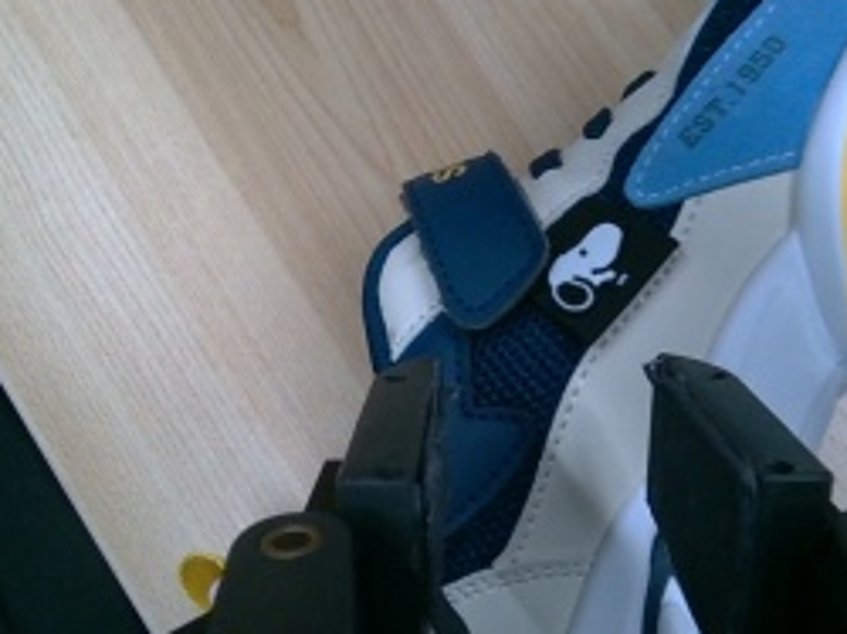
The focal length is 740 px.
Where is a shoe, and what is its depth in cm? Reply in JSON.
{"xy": [750, 218], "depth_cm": 12.4}
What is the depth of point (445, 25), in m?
0.212
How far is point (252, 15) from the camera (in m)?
0.212
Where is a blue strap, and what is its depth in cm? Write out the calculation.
Pixel: (476, 222)
Opposite edges: (429, 260), (534, 219)
Size in the image = sqrt((534 - 429)^2 + (260 - 219)^2) = 113 px
True size ≈ 2.0 cm
Distance = focal length * true size / size in the image = 740 * 2.0 / 113 = 13.1 cm
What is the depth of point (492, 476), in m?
0.126
